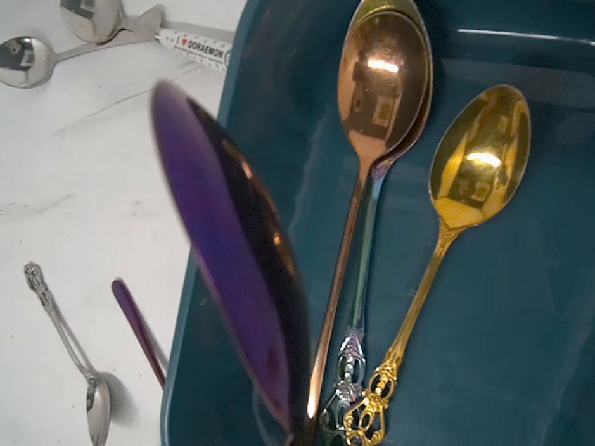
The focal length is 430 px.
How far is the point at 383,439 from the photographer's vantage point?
8.01 inches

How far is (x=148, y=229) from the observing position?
11.26 inches

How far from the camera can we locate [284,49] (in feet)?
0.614

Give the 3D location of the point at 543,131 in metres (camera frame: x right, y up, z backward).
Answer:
(0.099, 0.033, -0.180)

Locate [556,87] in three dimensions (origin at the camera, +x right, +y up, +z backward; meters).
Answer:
(0.102, 0.049, -0.179)

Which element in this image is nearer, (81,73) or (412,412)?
(412,412)

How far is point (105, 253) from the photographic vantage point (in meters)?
0.306

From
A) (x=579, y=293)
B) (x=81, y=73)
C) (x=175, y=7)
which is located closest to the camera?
(x=579, y=293)

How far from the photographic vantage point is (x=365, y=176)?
206mm

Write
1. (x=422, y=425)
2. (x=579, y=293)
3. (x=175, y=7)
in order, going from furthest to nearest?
(x=175, y=7) > (x=422, y=425) > (x=579, y=293)

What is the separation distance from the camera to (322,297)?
22.1 centimetres

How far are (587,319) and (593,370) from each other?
1.8 centimetres

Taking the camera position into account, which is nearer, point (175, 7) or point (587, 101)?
point (587, 101)

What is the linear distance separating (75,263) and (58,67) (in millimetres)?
142

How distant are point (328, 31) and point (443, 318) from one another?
0.129 metres

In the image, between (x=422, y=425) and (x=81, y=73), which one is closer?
(x=422, y=425)

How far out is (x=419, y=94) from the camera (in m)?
0.186

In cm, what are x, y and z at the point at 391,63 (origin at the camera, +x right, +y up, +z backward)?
(3.7, 5.8, -17.9)

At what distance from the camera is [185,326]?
0.183 meters

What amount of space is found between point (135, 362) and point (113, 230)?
0.089 meters

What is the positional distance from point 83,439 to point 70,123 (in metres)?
0.230

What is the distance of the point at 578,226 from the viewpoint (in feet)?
0.567

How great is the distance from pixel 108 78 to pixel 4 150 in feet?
0.467
